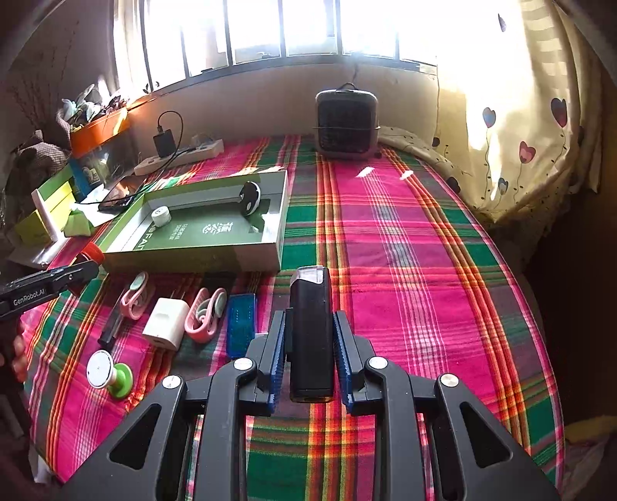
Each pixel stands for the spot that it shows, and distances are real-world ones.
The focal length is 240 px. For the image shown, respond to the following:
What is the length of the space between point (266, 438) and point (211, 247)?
16.1 centimetres

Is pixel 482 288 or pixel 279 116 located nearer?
pixel 482 288

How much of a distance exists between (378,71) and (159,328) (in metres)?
0.642

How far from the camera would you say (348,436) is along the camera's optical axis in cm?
11.7

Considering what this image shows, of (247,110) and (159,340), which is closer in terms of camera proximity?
(159,340)

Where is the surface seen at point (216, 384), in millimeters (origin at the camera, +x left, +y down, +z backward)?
(28, 40, -63)

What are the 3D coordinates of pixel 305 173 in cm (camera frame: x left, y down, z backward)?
(0.3, -14.2, -37.7)

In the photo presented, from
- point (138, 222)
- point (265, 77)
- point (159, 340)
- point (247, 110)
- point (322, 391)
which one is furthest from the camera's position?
point (247, 110)

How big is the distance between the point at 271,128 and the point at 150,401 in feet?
2.090

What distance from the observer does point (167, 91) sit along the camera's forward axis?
18.65 inches

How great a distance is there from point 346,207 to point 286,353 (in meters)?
0.233

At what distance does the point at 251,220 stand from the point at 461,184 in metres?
0.438

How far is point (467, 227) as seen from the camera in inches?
10.09

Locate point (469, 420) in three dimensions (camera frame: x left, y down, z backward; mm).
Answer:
(-49, 49, -46)

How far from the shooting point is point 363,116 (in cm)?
34.7

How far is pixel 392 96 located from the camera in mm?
460

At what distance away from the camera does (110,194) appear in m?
0.364

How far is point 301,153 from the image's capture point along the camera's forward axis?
0.454 metres

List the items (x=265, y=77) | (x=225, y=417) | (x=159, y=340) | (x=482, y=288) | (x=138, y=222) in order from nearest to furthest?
(x=225, y=417) → (x=159, y=340) → (x=482, y=288) → (x=138, y=222) → (x=265, y=77)

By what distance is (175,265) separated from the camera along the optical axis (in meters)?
0.217

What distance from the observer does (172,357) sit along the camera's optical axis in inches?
6.29

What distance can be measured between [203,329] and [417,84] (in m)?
0.657

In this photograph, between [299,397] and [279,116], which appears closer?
[299,397]
